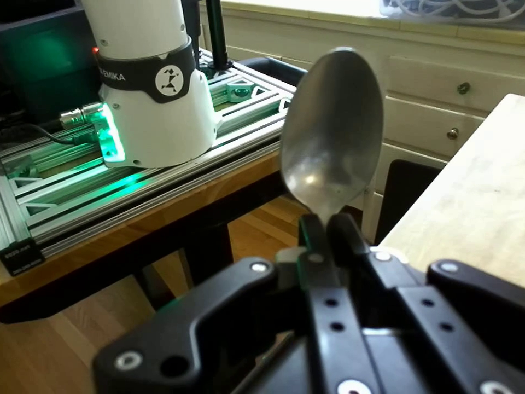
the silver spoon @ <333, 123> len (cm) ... 6.6
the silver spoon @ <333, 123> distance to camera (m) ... 0.168
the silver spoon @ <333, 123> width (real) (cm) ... 4.3
